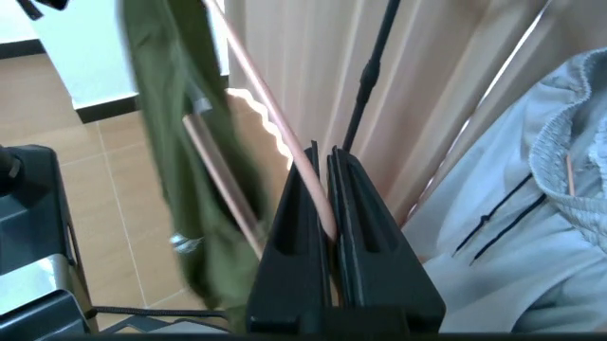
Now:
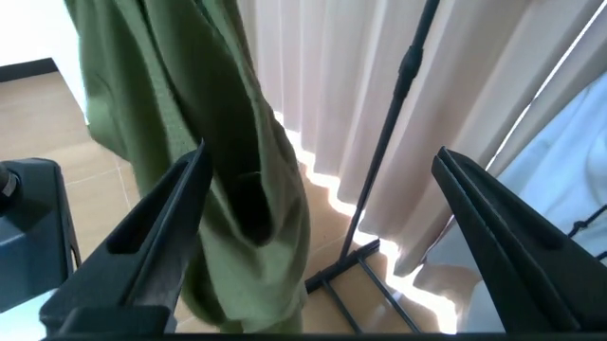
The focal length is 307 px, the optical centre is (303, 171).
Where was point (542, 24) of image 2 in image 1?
[481, 47]
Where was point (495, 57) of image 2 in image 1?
[446, 71]
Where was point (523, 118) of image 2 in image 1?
[466, 126]
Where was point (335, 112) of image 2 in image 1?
[314, 109]
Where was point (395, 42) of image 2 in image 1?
[366, 49]
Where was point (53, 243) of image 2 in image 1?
[52, 219]
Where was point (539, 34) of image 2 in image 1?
[478, 55]
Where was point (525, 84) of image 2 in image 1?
[468, 97]
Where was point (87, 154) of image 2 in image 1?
[74, 139]
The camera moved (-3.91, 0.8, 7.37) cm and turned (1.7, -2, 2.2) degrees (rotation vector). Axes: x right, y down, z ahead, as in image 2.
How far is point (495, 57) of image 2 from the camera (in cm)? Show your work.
In image 1: (446, 71)
Lens distortion: small
With the camera's turn undone = (446, 71) rotated by (-1.7, 2, -2.2) degrees = (454, 74)
Parallax in x = 454 - 495 = -41 px
Pixels from centre = 454 - 303 = 151 px
Depth = (focal length * move right - pixels from centre * move ahead) / parallax = (307 * (-3.91) - 151 * 7.37) / (-41) = (-1200.37 - 1112.87) / (-41) = -2313.24 / (-41) = 56.4 cm
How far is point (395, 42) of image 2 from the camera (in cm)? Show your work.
In image 1: (366, 49)
Lens distortion: small
With the camera's turn undone = (366, 49) rotated by (-1.7, 2, -2.2) degrees = (372, 56)
Parallax in x = 372 - 395 = -23 px
Pixels from centre = 372 - 303 = 69 px
Depth = (focal length * move right - pixels from centre * move ahead) / parallax = (307 * (-3.91) - 69 * 7.37) / (-23) = (-1200.37 - 508.53) / (-23) = -1708.9 / (-23) = 74.3 cm
